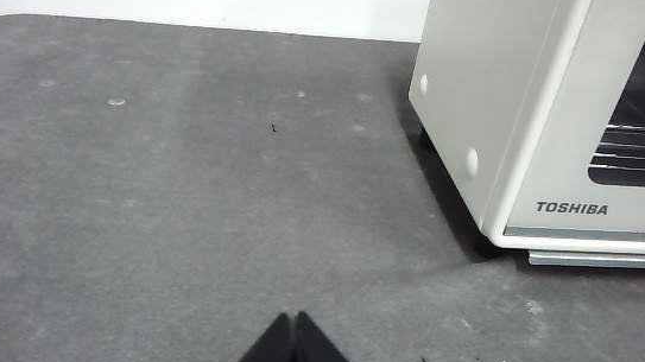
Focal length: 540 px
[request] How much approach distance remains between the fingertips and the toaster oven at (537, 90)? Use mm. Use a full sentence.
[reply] The forward offset of the toaster oven at (537, 90) from the gripper's fingertips along the approach axis is 159 millimetres.
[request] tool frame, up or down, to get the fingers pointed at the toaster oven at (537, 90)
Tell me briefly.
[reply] It's up.
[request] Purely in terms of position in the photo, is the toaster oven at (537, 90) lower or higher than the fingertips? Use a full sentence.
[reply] In the photo, the toaster oven at (537, 90) appears higher than the fingertips.
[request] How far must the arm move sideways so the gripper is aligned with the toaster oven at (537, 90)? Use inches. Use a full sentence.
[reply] The left/right gap between the gripper fingers and the toaster oven at (537, 90) measures 4.6 inches right.
